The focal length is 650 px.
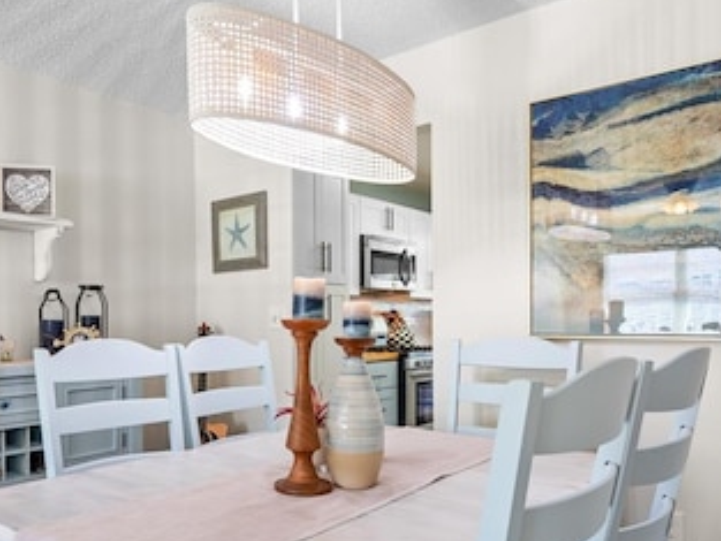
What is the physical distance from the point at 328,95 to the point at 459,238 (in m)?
1.46

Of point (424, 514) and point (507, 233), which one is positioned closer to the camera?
point (424, 514)

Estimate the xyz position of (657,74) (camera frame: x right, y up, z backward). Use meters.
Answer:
(0.98, 0.65, -2.52)

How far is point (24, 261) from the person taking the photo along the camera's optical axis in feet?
9.20

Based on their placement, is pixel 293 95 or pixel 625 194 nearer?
pixel 293 95

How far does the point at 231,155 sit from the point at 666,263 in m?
2.14

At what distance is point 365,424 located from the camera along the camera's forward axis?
4.24ft

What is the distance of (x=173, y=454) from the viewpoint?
1595 mm

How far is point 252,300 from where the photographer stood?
3.45 metres

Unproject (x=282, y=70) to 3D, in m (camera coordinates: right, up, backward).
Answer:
(-0.18, 0.44, -1.46)

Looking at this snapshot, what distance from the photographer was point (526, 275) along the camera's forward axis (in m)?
2.72

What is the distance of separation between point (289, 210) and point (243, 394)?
4.90 feet

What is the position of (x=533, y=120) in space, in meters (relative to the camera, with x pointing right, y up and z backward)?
(0.63, 0.56, -2.73)

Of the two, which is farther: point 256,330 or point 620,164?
point 256,330

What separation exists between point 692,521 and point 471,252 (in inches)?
48.6

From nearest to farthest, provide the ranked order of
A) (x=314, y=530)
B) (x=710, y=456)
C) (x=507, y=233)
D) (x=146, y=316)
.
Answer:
(x=314, y=530) → (x=710, y=456) → (x=507, y=233) → (x=146, y=316)

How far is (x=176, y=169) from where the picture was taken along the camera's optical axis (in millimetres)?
3592

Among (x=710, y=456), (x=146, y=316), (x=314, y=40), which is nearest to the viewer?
(x=314, y=40)

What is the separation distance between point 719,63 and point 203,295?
2492 millimetres

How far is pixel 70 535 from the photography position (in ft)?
3.10

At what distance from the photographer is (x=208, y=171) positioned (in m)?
3.65

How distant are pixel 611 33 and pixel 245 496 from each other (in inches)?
86.7

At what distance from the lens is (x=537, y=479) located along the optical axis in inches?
56.7
